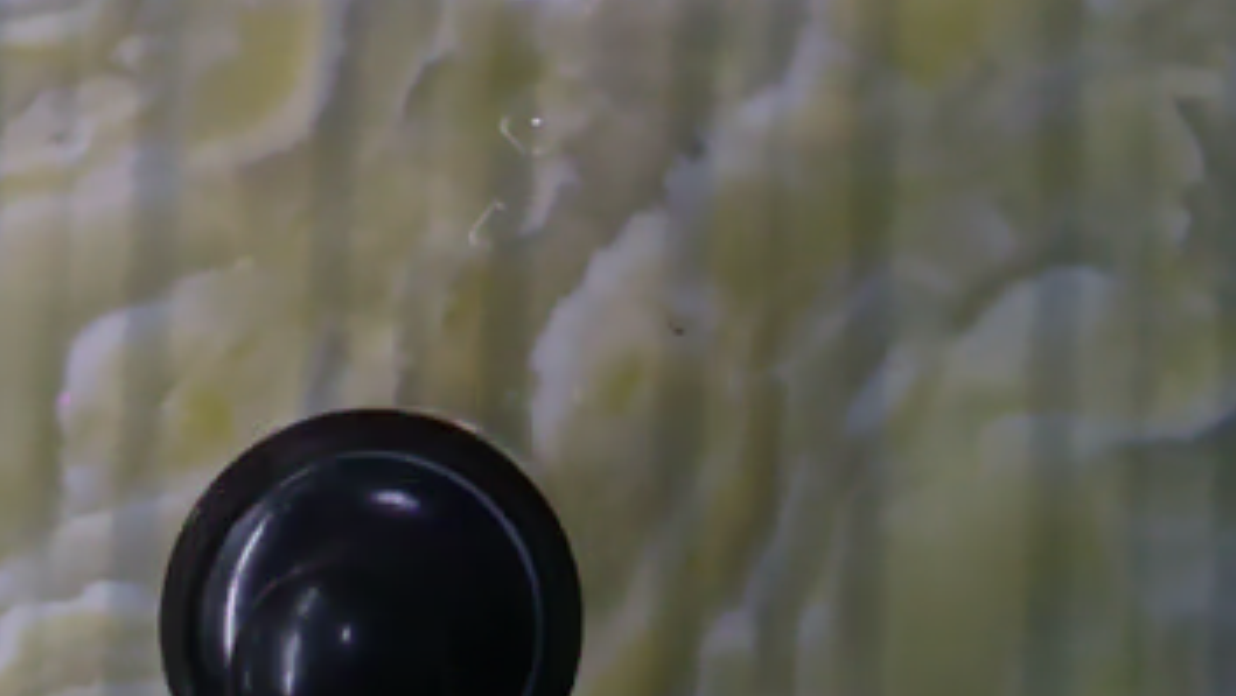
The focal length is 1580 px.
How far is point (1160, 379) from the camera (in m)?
0.347
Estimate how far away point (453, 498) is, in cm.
21.8
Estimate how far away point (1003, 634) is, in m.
0.345
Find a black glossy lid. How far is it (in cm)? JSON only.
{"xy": [372, 585], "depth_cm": 18.5}
